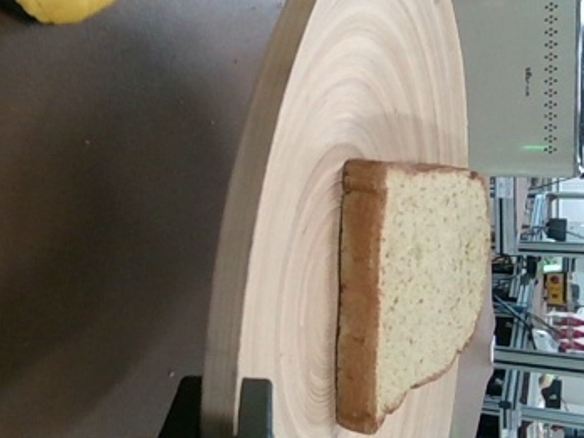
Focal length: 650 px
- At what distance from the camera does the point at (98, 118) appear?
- 25.2 cm
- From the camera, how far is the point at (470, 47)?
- 75.3 cm
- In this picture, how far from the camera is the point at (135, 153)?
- 27.5 cm
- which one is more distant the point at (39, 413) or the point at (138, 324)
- the point at (138, 324)
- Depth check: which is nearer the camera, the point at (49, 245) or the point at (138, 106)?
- the point at (49, 245)
